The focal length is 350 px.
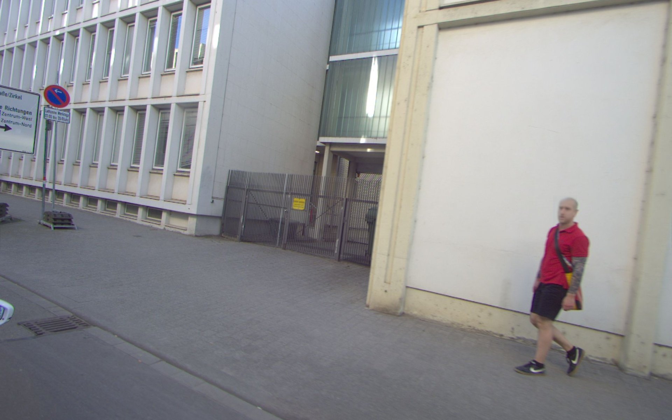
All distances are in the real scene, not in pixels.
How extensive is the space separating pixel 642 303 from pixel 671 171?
141cm

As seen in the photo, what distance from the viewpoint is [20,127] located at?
29.9ft

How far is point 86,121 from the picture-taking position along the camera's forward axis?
1343cm

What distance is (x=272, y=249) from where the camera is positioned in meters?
9.74

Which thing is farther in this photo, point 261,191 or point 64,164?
point 64,164

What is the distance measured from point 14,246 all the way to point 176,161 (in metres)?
4.99

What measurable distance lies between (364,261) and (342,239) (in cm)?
80

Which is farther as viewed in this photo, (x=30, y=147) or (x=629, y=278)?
(x=30, y=147)

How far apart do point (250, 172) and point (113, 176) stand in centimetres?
532

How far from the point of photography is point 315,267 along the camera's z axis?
26.0ft

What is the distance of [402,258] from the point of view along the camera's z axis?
506 cm

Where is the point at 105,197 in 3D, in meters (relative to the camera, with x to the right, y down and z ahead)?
(-8.44, -0.76, 12.54)

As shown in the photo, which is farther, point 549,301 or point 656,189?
point 656,189

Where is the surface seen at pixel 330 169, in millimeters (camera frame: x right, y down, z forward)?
(-294, -2048, 14829)

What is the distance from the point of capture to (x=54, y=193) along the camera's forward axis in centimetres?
1489

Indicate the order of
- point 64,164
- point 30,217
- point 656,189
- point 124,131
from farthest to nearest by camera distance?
point 64,164 > point 124,131 > point 30,217 > point 656,189

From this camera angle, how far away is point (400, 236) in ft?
16.7

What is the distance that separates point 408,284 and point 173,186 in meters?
8.99

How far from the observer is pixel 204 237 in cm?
1067

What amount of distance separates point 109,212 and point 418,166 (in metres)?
12.5

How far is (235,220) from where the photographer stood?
11.3 metres

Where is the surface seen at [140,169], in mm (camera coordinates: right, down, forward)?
(-6623, -1619, 11613)

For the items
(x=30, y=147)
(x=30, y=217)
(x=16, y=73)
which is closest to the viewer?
(x=30, y=147)
